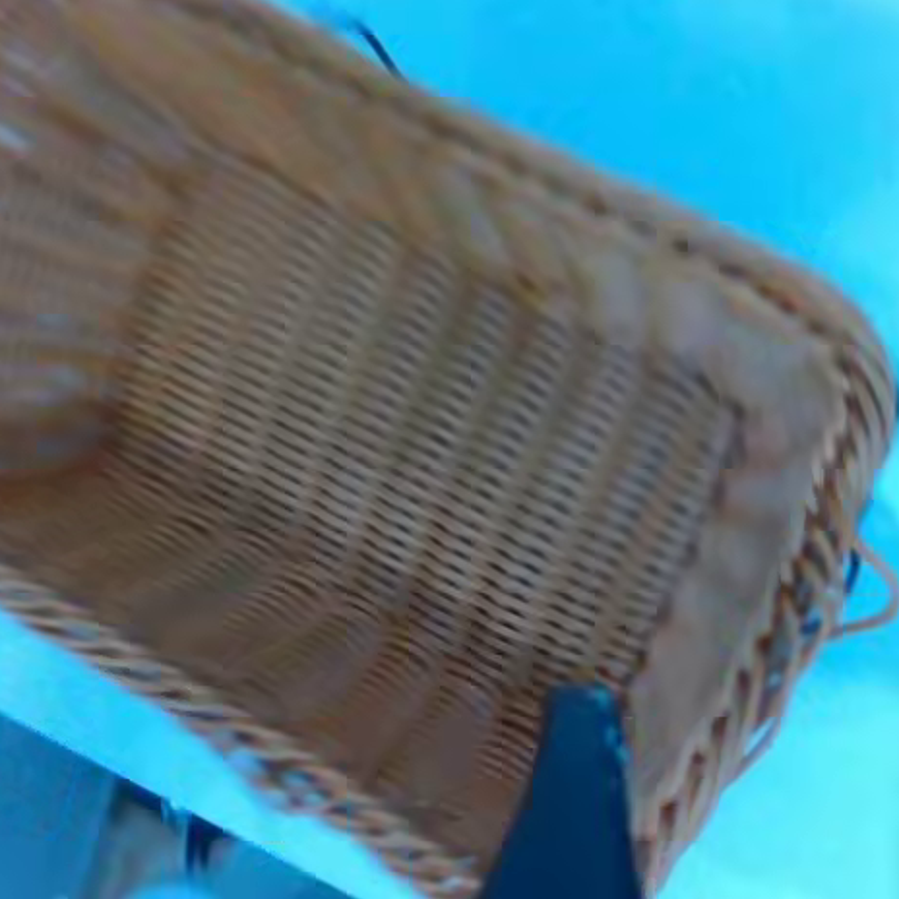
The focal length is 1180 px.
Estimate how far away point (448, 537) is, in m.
0.43
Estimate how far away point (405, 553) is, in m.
0.44
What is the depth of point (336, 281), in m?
0.44
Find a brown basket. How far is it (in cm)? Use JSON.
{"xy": [374, 458], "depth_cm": 44.3}
